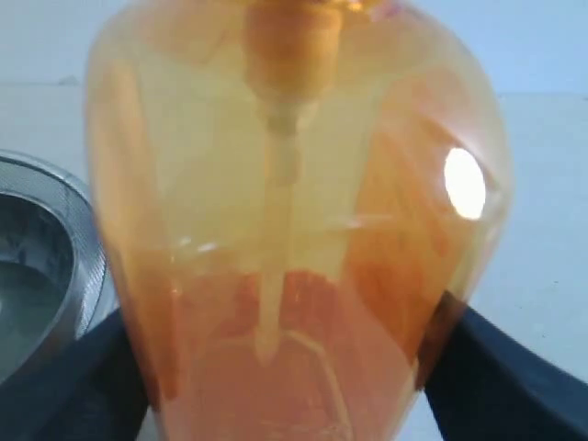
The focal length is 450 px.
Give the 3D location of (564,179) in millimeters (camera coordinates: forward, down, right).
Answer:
(416, -19, 247)

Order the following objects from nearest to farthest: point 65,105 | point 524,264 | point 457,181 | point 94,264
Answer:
point 94,264, point 524,264, point 457,181, point 65,105

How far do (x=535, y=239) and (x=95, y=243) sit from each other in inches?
12.20

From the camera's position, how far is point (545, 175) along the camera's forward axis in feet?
1.371

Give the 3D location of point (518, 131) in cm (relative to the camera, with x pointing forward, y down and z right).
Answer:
(47.9, -7.2, 23.7)

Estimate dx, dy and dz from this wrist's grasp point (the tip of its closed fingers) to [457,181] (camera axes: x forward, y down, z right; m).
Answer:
(0.268, -0.048, 0.141)

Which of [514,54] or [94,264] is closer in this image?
[94,264]

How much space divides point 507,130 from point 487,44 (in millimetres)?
102

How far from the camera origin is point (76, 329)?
188mm

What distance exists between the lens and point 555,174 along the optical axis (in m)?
0.421

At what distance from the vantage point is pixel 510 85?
539 millimetres

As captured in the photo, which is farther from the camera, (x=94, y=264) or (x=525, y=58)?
(x=525, y=58)

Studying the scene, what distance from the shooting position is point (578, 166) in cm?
43.4

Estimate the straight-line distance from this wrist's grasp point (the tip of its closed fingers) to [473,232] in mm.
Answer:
270

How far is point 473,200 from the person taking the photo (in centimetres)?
37.8

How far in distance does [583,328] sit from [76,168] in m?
0.395

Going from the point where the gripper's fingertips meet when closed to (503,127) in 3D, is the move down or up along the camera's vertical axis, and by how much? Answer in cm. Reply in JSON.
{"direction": "up", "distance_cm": 11.0}

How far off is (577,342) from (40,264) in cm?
31.4

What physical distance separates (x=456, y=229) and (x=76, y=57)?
1.361 feet

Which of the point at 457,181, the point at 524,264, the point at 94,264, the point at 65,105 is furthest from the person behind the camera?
the point at 65,105

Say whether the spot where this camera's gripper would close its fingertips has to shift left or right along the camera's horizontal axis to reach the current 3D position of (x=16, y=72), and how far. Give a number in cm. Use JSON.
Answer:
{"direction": "left", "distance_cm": 29.4}

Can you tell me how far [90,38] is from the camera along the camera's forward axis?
18.48 inches

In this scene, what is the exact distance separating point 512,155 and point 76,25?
450mm

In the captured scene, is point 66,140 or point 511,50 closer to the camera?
point 66,140

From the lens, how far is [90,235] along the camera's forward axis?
0.737 ft

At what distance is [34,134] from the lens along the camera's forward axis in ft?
1.391

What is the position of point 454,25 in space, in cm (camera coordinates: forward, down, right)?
(48.4, -18.6, 17.1)
